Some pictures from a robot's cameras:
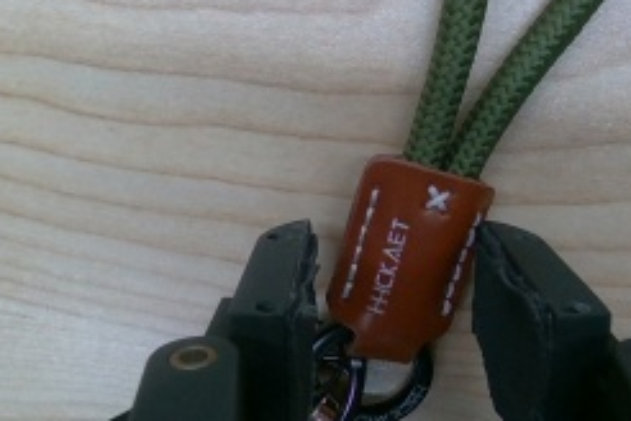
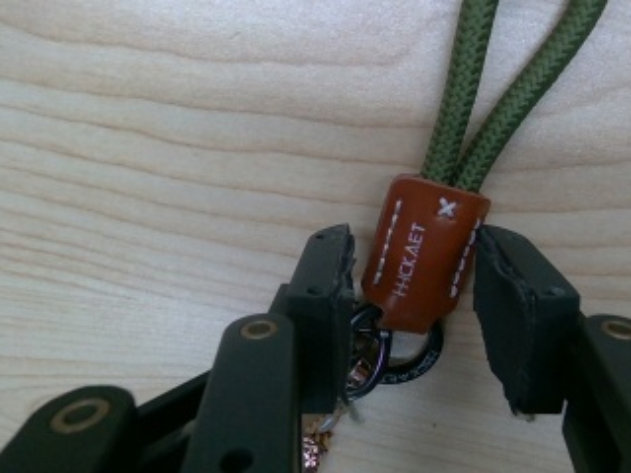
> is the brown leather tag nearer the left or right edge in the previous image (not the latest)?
right
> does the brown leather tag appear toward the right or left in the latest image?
right
